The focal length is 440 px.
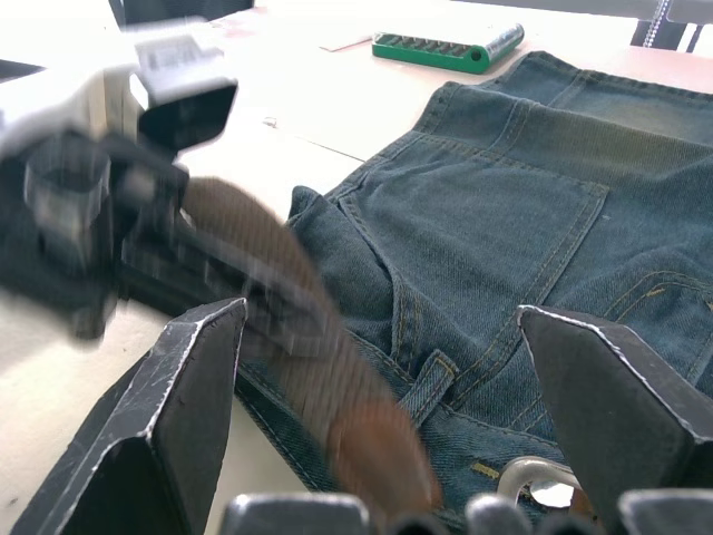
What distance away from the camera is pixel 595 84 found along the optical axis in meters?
0.407

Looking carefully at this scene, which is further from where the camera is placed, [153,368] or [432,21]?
[432,21]

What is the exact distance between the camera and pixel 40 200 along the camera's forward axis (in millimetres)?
114

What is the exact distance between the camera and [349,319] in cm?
20.7

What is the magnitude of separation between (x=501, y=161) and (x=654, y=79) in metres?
0.235

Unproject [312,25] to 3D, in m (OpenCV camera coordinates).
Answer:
(-0.066, -0.359, 0.645)

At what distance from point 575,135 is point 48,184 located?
12.71 inches

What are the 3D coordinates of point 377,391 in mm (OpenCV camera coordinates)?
(7, 40, 140)

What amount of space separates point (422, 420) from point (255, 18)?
72.8 cm

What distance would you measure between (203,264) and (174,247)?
0.010 metres

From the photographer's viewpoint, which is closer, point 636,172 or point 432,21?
point 636,172

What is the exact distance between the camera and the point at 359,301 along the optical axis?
0.213 m

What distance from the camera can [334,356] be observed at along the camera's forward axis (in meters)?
0.143

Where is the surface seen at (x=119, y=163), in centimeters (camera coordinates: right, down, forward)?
(-7.2, -3.1, 13.0)

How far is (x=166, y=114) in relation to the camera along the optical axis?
14.7 cm

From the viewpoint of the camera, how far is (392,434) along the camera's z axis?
132mm

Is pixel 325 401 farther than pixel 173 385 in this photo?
Yes

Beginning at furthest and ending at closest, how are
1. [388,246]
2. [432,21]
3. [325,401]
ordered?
1. [432,21]
2. [388,246]
3. [325,401]

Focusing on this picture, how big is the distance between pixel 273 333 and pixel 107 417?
8.3 cm

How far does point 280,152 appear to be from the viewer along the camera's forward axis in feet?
1.144

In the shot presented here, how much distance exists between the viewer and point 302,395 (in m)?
0.140

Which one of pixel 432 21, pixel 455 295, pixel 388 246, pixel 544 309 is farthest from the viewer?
pixel 432 21

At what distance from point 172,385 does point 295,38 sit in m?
0.630
